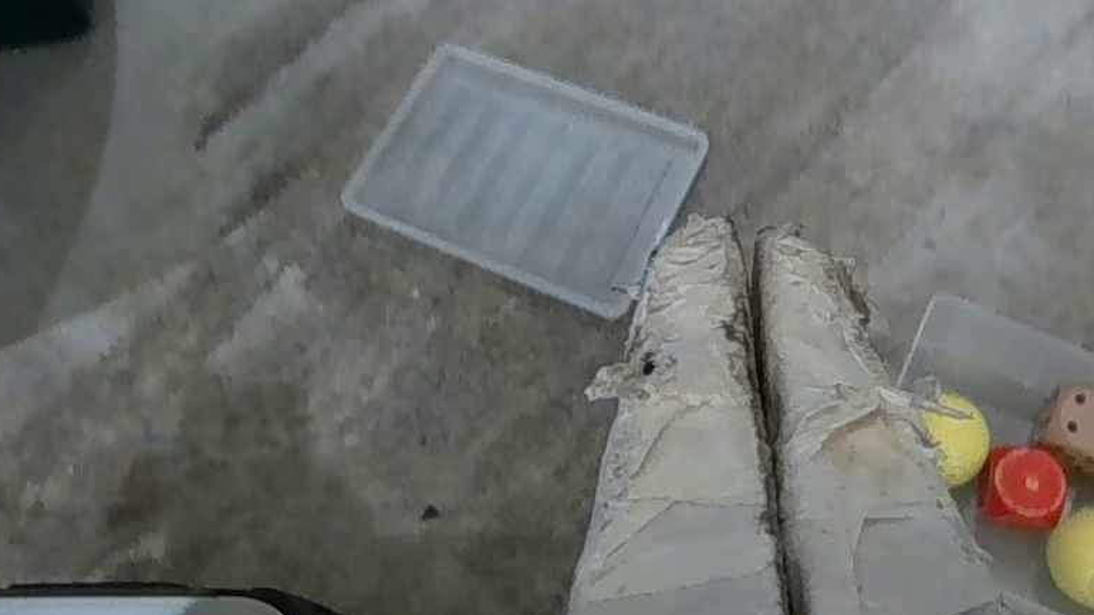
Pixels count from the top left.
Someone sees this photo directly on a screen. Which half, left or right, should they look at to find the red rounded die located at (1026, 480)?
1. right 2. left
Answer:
1
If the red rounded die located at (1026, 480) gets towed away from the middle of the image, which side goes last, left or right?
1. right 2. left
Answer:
2
